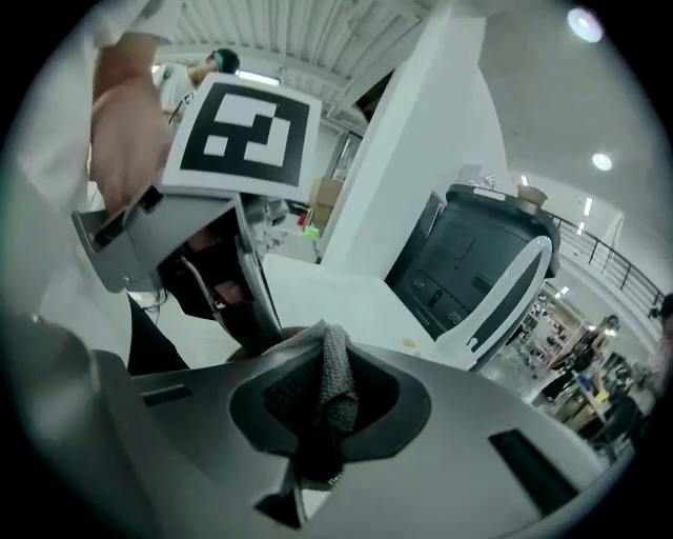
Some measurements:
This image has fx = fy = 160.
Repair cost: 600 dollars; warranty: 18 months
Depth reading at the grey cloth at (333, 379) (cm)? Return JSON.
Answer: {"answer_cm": 6.0}
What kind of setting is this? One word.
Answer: Workshop
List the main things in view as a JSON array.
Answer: ["gripper", "grey cloth", "black and white square marker", "person's arm", "white table", "dark monitor-like object", "white pillar", "railing", "ceiling lights", "people in the background"]
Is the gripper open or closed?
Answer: Closed on some fabric
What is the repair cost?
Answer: The repair cost is 600 dollars.
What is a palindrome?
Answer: A palindrome is a word or phrase that reads the same forwards and backwards.
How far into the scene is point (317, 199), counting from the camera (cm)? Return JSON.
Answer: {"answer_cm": 149.2}
